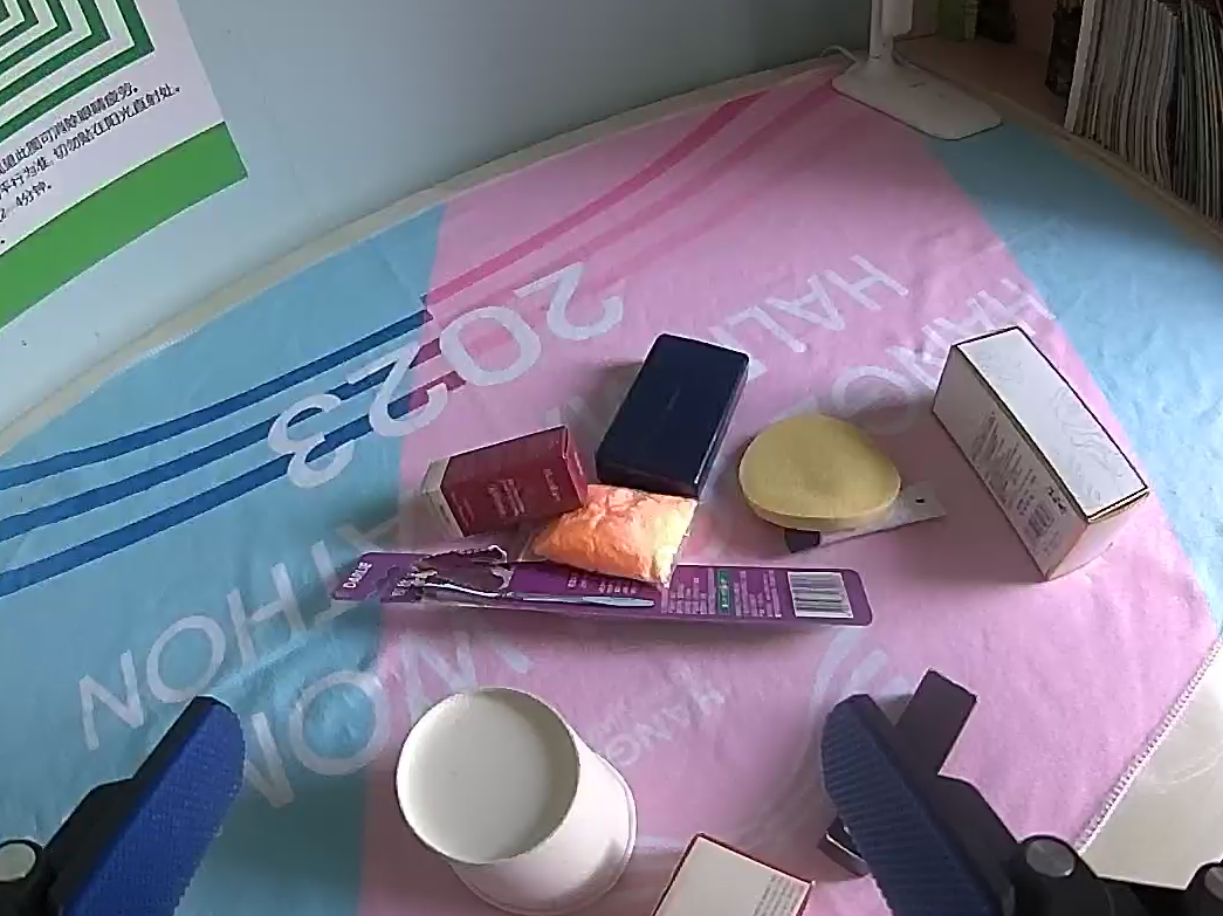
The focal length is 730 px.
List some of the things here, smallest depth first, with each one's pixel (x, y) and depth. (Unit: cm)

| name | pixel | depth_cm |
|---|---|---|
| white paper cup | [496, 783] | 18.7 |
| small white box | [1065, 488] | 24.1 |
| orange foam package | [617, 531] | 29.9 |
| dark red box | [537, 476] | 30.6 |
| yellow round sponge | [811, 472] | 31.0 |
| purple toothbrush package | [480, 577] | 31.1 |
| black rectangular box | [668, 431] | 32.9 |

